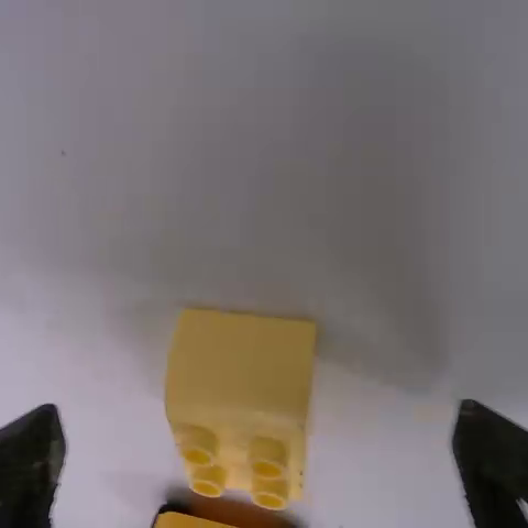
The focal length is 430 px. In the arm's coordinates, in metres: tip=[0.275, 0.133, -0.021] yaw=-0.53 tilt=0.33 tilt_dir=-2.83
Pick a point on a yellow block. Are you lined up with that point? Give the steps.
Yellow block: pixel (240, 375)
Spot straight below the gripper: (259, 427)
Gap right in the picture ≈ -0.005 m
Gap up in the picture ≈ 0.012 m
Picture right, in the arm's axes = (cos(yaw), sin(yaw)) = (cos(-0.53), sin(-0.53)) = (0.863, -0.506)
Picture up, in the arm's axes = (-sin(yaw), cos(yaw)) = (0.506, 0.863)
Move = gap right × picture right + gap up × picture up = -0.005 × (0.863, -0.506) + 0.012 × (0.506, 0.863) = (0.002, 0.013) m
Target = tip + move = (0.275, 0.133) + (0.002, 0.013) = (0.277, 0.146) m
Length of the move = √(0.002² + 0.013²) = 0.013 m
Lined up (within 0.02 m)? 0.013 < 0.02, so yes
